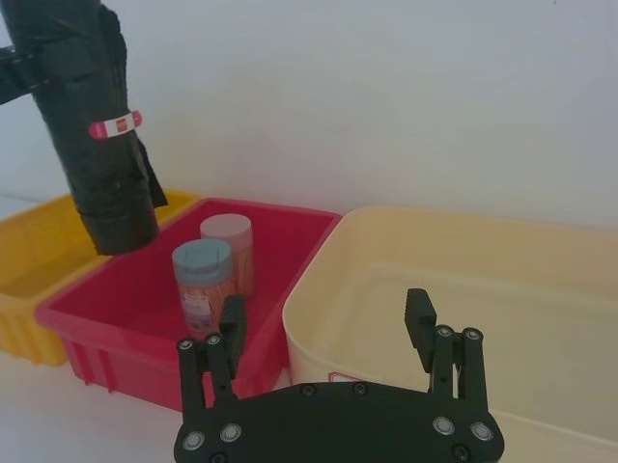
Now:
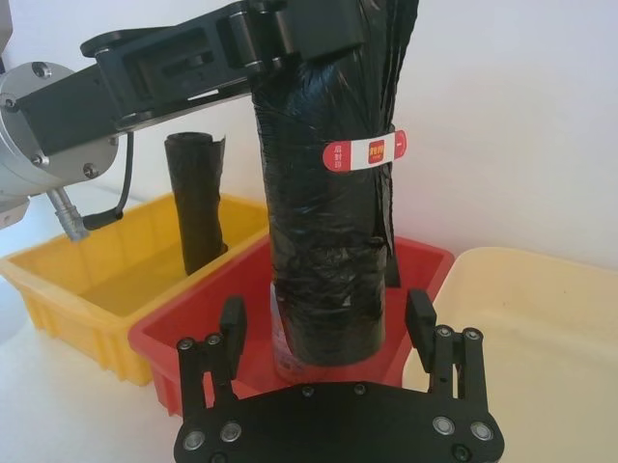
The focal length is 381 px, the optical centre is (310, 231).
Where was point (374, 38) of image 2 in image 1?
moved
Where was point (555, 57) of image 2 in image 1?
[400, 41]
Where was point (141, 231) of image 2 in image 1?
[48, 228]
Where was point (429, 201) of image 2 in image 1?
[319, 172]
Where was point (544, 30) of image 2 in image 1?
[388, 18]
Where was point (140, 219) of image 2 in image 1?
[45, 216]
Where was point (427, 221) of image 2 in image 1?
[320, 191]
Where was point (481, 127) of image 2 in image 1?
[352, 104]
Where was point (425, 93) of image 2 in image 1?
[303, 76]
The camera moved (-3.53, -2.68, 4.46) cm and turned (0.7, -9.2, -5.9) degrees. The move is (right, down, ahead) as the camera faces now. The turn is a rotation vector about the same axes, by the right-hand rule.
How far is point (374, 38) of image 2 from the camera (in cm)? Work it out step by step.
Same point in image 1: it moved, so can't triangulate
Depth ≈ 12.7 cm
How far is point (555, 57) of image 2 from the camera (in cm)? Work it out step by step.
Same point in image 1: (400, 41)
Lens distortion: small
With the camera's turn undone = (400, 41) rotated by (-0.7, 9.2, 5.9) degrees = (487, 50)
Shift in x = 487 − 555 = -68 px
Pixels from centre = 487 − 310 = 177 px
Depth = (focal length × move right − pixels from centre × move ahead) ÷ shift = (381 × (-3.53) − 177 × 4.46) ÷ (-68) = (-1344.93 − 789.42) ÷ (-68) = -2134.35 ÷ (-68) = 31.4 cm
